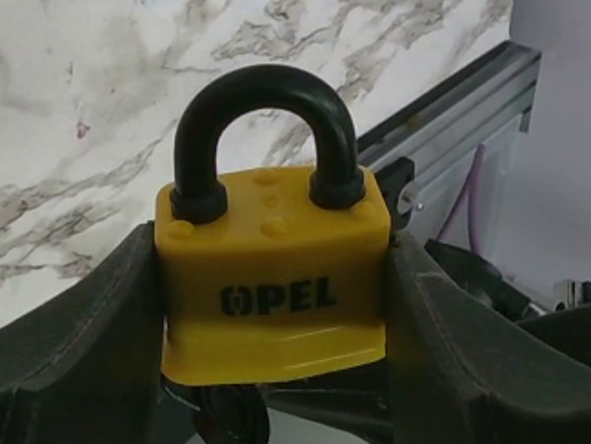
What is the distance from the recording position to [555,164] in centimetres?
71.8

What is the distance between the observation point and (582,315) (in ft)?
0.520

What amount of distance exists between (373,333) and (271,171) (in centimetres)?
3.8

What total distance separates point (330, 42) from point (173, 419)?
0.266 m

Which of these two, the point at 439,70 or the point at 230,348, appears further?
the point at 439,70

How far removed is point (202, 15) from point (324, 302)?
248 mm

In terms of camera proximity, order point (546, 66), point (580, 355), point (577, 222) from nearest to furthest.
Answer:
point (580, 355) < point (546, 66) < point (577, 222)

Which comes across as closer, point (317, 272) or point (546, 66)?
point (317, 272)

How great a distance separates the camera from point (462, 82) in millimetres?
598

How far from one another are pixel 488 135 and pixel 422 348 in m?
0.611

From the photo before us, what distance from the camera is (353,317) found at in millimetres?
139

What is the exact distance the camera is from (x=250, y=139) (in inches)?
16.45

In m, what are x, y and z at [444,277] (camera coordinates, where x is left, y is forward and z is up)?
(-0.024, 0.113, -0.009)

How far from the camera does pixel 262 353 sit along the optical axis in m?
0.140

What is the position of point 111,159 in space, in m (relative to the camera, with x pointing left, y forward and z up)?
(0.089, 0.347, 0.031)

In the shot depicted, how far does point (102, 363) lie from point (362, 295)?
0.185 feet

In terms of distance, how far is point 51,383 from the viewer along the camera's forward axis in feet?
0.253

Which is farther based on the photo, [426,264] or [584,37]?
[584,37]

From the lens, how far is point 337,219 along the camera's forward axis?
0.434ft

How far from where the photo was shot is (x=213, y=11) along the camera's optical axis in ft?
1.152

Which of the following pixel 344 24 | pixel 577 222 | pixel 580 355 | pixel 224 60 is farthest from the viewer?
pixel 577 222

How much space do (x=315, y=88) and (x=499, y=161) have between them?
0.642 metres

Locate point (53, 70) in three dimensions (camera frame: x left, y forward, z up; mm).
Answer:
(103, 300, 65)
